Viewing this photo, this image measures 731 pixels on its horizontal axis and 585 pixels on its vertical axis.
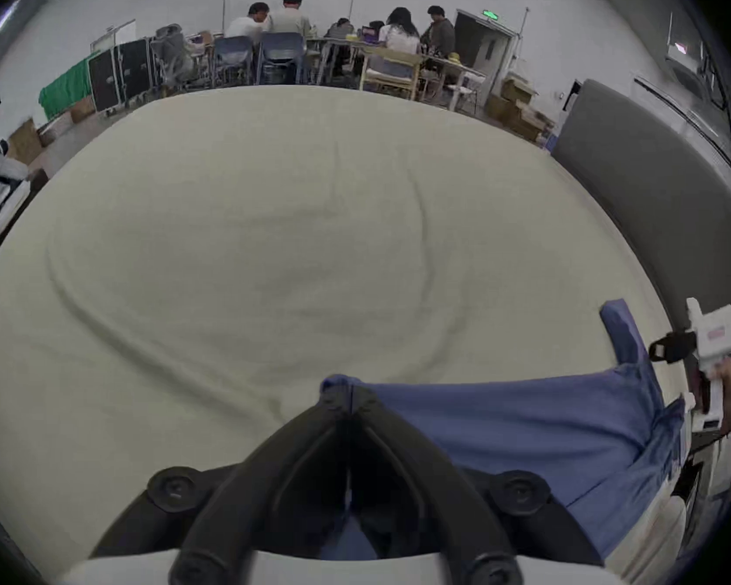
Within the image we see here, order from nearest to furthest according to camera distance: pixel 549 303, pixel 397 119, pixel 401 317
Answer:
pixel 401 317 → pixel 549 303 → pixel 397 119

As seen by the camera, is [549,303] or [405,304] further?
[549,303]

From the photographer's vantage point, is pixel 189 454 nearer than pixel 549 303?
Yes

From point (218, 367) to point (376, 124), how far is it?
587mm

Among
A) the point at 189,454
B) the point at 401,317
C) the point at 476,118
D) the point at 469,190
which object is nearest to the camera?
the point at 189,454

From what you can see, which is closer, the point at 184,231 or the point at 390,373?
the point at 390,373

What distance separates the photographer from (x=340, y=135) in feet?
1.41

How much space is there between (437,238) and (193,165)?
397 mm

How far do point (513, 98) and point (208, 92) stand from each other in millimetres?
5972

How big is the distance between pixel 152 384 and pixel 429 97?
407.5cm

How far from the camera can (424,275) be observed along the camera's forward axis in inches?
10.04

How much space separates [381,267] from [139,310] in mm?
247

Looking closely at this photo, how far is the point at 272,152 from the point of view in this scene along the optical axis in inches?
13.83

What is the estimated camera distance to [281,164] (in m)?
0.33

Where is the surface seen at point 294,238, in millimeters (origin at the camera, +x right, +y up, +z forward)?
(-75, 57, 250)

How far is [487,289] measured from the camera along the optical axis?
262mm

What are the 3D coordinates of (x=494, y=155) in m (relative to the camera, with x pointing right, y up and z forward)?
(0.364, 0.373, 0.561)

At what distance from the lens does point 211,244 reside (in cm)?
22.6

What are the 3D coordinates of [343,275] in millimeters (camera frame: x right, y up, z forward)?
(-21, 16, 235)

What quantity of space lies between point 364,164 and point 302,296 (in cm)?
26.3

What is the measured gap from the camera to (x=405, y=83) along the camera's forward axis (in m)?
1.82

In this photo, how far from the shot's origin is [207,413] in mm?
144

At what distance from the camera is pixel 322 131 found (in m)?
0.43
